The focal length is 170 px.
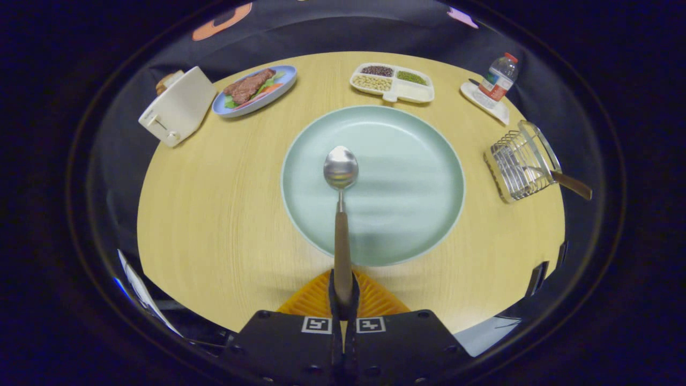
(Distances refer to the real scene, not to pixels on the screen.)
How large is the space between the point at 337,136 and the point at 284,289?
22.5 cm

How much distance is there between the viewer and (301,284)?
0.160 meters

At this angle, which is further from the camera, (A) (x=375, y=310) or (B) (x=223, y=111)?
(B) (x=223, y=111)

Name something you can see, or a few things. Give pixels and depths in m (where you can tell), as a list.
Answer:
- spoon [341,214]: 0.157 m
- white toaster [177,107]
- wire cutlery holder [519,161]
- pale green plate [412,177]: 0.194 m
- brown handle [572,185]
- water bottle [498,78]

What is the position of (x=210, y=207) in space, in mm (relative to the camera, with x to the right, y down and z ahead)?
(-207, 20, 197)

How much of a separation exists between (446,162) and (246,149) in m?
0.288

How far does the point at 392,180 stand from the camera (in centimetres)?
19.5

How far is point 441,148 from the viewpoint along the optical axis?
0.634 feet

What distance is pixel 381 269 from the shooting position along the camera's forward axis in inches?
6.48

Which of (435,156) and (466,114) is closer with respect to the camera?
(435,156)

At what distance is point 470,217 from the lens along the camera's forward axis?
0.177 metres

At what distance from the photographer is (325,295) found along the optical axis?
0.316 feet

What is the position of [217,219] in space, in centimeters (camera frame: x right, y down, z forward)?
(-18.4, 3.7, 19.0)

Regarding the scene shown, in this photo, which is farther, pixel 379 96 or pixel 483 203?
pixel 379 96

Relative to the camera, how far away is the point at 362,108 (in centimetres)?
20.6

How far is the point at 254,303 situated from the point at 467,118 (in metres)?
0.487

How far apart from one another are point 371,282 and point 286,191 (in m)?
0.130

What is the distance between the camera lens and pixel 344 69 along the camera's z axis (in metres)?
0.300
